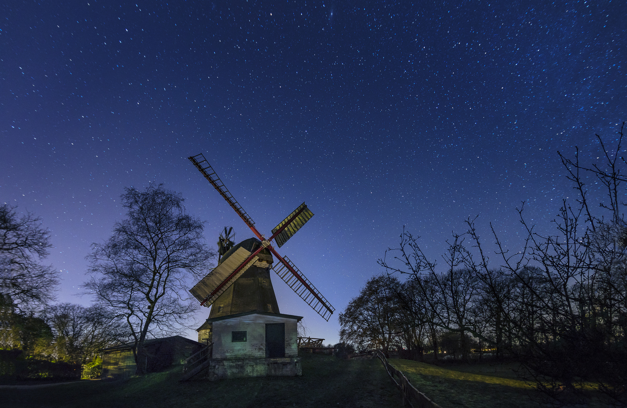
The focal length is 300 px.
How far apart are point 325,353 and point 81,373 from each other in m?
28.6

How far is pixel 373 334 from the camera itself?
34.6 meters

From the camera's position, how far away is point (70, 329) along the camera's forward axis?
45.8 metres

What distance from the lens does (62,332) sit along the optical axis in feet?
113

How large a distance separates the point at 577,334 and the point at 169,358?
33.1 meters

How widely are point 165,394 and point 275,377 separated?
6.59 meters

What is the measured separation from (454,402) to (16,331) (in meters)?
21.4

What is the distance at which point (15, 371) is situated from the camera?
23.8m

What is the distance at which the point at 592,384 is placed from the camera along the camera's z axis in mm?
12000

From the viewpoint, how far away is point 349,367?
25906 millimetres

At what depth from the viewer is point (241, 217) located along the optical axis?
102 feet

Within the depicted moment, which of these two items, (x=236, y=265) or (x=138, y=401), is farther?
(x=236, y=265)

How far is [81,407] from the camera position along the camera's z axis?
1431 cm

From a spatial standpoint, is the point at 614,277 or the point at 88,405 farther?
the point at 88,405

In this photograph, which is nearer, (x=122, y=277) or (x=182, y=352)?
(x=122, y=277)

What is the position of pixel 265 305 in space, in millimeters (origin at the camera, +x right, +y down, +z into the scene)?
(-3945, 8243, 24625)

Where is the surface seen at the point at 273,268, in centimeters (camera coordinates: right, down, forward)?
(-388, 617, 2922)

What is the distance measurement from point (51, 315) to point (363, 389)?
20.3 m

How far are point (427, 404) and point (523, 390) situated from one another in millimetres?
9583

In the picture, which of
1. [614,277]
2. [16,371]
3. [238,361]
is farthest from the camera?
[16,371]

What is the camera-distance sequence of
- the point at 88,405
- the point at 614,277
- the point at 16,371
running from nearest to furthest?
1. the point at 614,277
2. the point at 88,405
3. the point at 16,371

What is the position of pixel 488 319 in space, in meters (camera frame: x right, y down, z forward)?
(2.43, 1.60, 4.21)

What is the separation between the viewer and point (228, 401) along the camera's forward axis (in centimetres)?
1509
